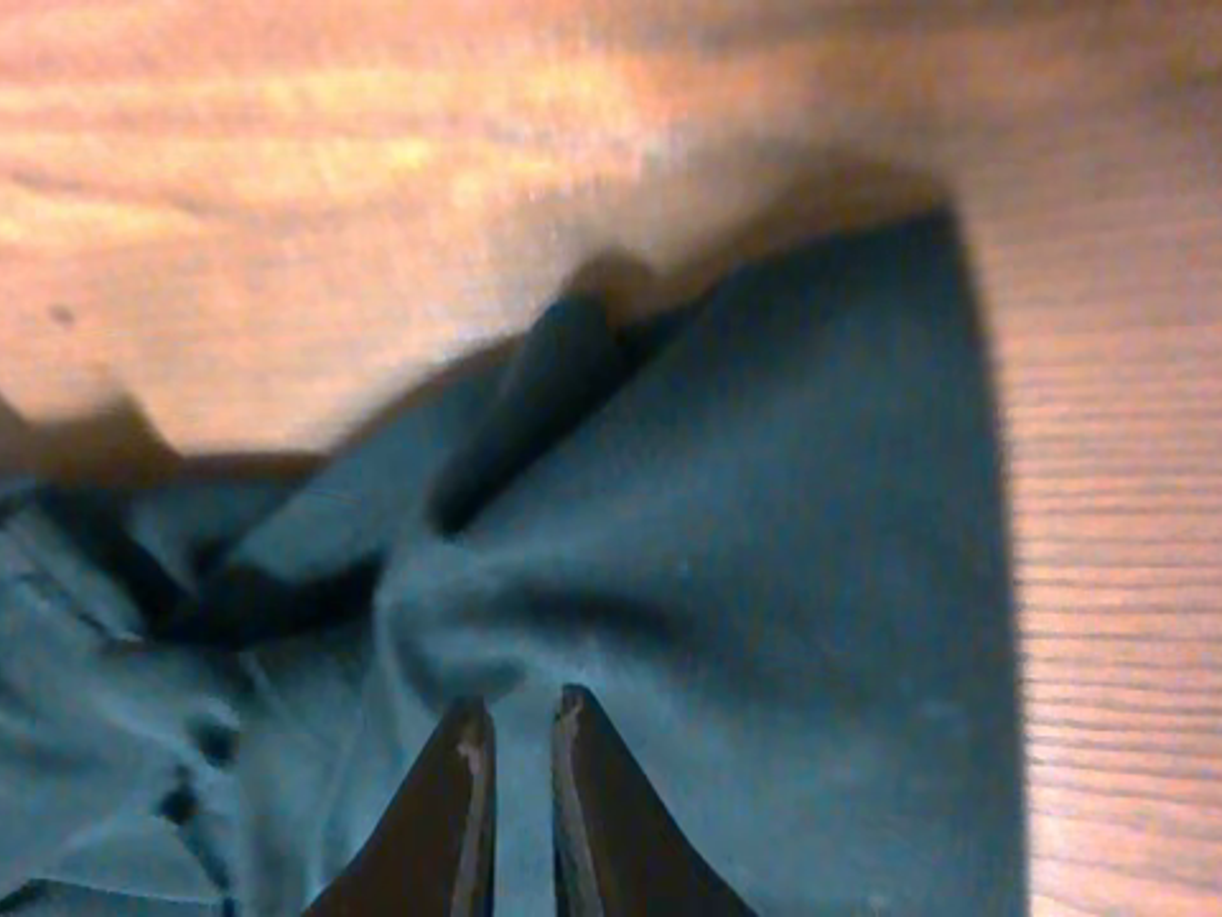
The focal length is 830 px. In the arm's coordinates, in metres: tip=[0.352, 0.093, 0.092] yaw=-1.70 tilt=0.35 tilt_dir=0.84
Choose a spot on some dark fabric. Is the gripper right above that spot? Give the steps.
Dark fabric: at (131, 678)
Going straight down, the gripper lands at: (633, 533)
Gap right in the image ≈ -0.112 m
Gap up in the image ≈ -0.040 m
Image right, in the arm's axes = (cos(yaw), sin(yaw)) = (cos(-1.70), sin(-1.70)) = (-0.129, -0.992)
Image up, in the arm's axes = (-sin(yaw), cos(yaw)) = (0.992, -0.129)
Move = gap right × image right + gap up × image up = -0.112 × (-0.129, -0.992) + (-0.040) × (0.992, -0.129) = (-0.025, 0.116) m
Goal = tip + move = (0.352, 0.093) + (-0.025, 0.116) = (0.327, 0.209) m
Distance to move = √((-0.025)² + 0.116²) = 0.119 m
Lined up (within 0.02 m)? 0.119 ≥ 0.02, so no
